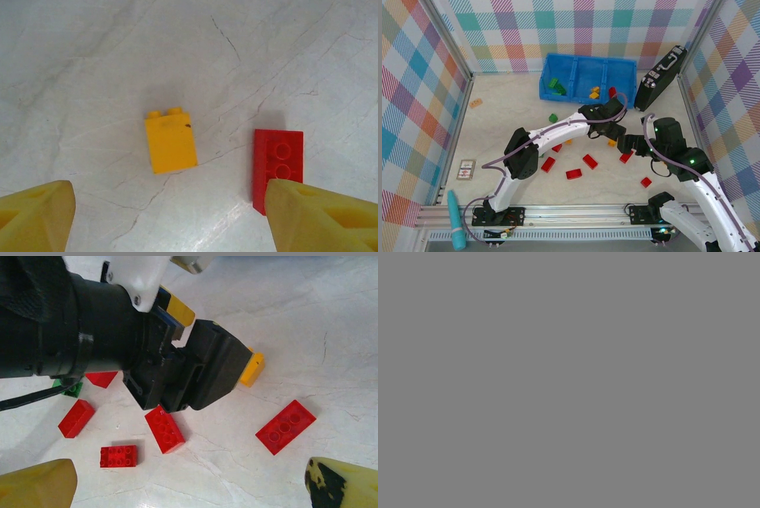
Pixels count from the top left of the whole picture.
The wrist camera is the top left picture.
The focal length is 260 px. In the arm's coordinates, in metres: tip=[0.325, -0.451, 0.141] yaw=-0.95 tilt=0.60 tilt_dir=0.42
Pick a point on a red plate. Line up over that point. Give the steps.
Red plate: at (278, 164)
Where the gripper would land: (151, 164)
Error right in the picture ≈ 0.098 m
Error up in the picture ≈ -0.005 m
Picture right, in the arm's axes = (cos(yaw), sin(yaw)) = (cos(-0.95), sin(-0.95)) = (0.582, -0.813)
Picture up, in the arm's axes = (-sin(yaw), cos(yaw)) = (0.813, 0.582)
Move = error right × picture right + error up × picture up = 0.098 × (0.582, -0.813) + (-0.005) × (0.813, 0.582) = (0.053, -0.083) m
Target = tip + move = (0.325, -0.451) + (0.053, -0.083) = (0.378, -0.534) m
Distance to move = √(0.053² + (-0.083)²) = 0.098 m
Lined up already (within 0.02 m)? 0.098 ≥ 0.02, so no
